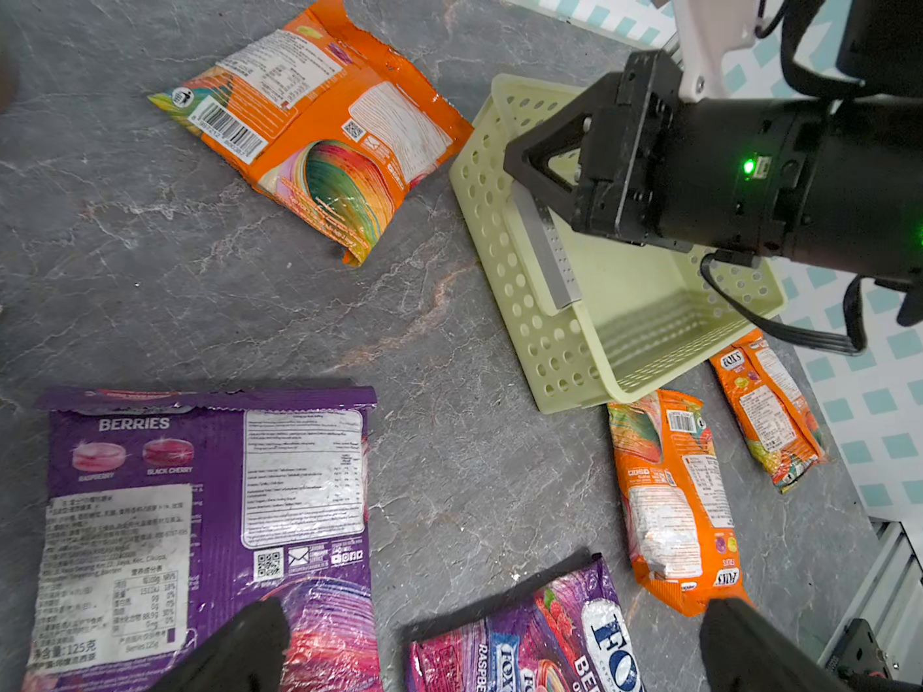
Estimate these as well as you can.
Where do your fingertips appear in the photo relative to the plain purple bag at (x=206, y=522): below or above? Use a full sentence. The fingertips appear below the plain purple bag at (x=206, y=522) in the photo.
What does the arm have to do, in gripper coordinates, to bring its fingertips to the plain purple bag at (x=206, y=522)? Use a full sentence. In the gripper's own frame, the offset from the fingertips to the plain purple bag at (x=206, y=522) is 4.7 inches to the left, 1.9 inches down and 3.1 inches forward.
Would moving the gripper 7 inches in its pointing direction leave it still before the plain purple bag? no
